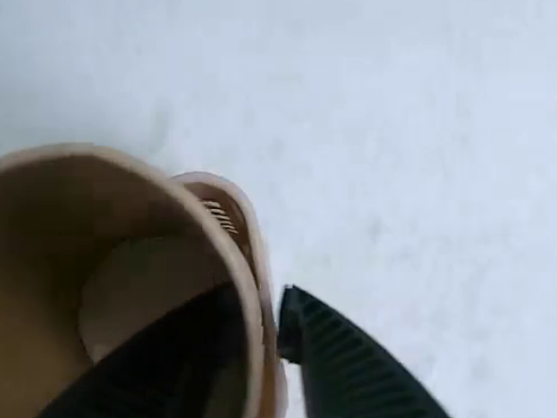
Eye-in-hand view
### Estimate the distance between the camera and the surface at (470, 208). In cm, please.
around 29.7 cm

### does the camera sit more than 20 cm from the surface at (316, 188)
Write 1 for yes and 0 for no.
1

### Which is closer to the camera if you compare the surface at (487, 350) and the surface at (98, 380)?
the surface at (98, 380)

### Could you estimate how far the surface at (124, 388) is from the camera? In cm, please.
around 9.1 cm

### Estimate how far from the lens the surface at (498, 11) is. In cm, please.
around 30.9 cm

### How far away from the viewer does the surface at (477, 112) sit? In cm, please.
around 30.3 cm

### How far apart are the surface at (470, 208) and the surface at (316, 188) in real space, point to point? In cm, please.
around 8.7 cm

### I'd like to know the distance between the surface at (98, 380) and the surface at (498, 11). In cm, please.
around 30.7 cm

